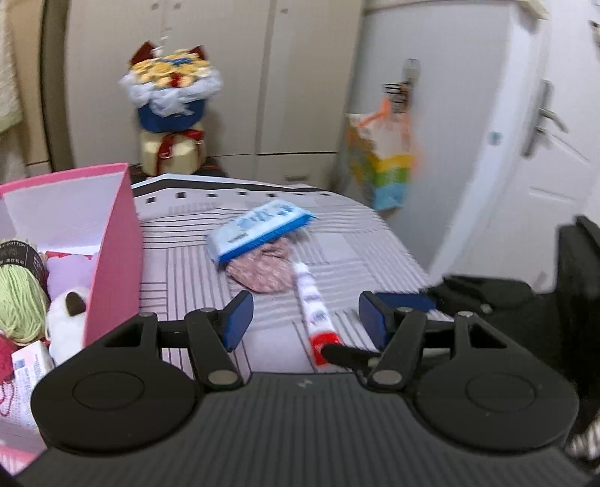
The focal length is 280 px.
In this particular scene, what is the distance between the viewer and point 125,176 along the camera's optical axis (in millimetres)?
244

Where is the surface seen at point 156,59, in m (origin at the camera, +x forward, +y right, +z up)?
(0.551, -0.380, 0.444)

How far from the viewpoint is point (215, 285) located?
0.978 ft

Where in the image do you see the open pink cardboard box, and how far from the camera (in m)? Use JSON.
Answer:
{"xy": [113, 247], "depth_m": 0.184}

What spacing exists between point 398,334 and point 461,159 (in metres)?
0.644

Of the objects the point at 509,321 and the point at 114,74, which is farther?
the point at 114,74

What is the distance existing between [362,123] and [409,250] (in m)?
0.401

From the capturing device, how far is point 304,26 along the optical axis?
2.597ft

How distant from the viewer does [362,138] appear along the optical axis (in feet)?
2.430

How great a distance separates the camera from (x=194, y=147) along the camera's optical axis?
2.364ft

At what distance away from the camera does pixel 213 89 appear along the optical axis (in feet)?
2.049

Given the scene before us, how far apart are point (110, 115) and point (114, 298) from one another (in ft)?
2.803

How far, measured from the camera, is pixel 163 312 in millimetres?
254

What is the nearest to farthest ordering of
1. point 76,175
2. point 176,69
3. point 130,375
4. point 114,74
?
point 130,375 → point 76,175 → point 176,69 → point 114,74

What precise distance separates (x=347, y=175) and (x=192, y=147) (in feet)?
2.135

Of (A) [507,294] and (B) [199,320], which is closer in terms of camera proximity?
(B) [199,320]

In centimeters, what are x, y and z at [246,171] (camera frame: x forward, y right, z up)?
(105.9, -21.9, 22.9)

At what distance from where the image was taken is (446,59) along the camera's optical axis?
0.561 m
